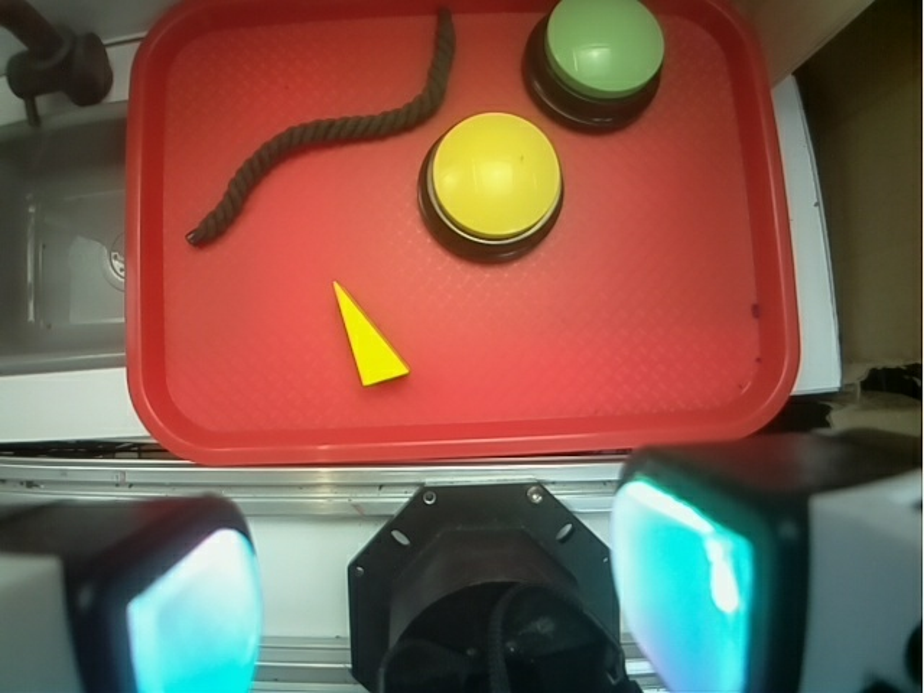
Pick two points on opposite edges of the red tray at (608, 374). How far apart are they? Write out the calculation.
Physical span ≈ 43.5 cm
Edge pixels: (127, 233), (789, 233)
Span in the image = 789 - 127 = 662 px
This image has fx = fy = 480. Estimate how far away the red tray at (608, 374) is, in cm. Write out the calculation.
Distance from the camera = focal length * physical span / span in the image = 480 * 43.5 / 662 = 31.5 cm
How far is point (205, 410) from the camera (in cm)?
30.2
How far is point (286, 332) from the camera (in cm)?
30.5
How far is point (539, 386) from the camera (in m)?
0.306
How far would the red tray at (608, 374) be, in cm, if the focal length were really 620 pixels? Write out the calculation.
Distance from the camera = focal length * physical span / span in the image = 620 * 43.5 / 662 = 40.7 cm
